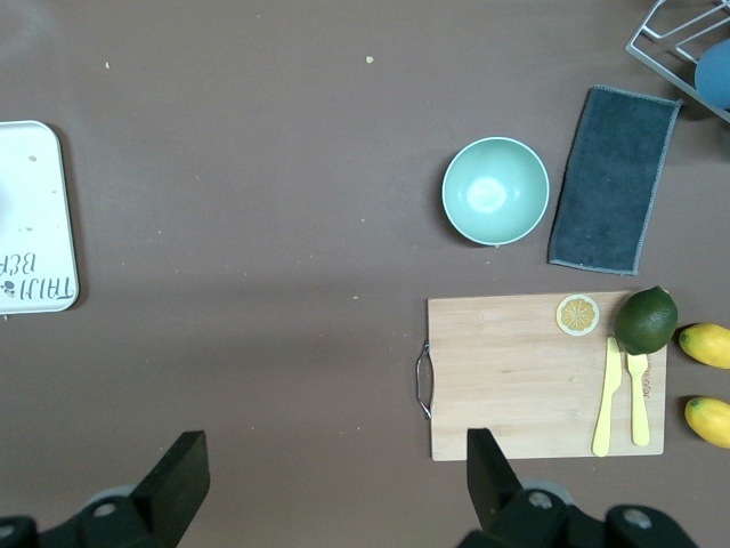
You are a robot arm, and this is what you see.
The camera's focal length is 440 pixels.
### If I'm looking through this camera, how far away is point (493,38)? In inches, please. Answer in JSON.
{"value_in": 22.6}

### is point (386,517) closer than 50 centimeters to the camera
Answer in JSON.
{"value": false}

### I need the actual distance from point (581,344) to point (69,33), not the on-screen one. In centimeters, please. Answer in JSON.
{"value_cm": 81.6}

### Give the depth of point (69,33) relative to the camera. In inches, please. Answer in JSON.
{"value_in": 23.3}

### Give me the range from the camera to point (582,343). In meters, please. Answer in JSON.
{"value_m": 0.606}

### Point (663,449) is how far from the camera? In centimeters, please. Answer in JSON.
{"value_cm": 62.4}

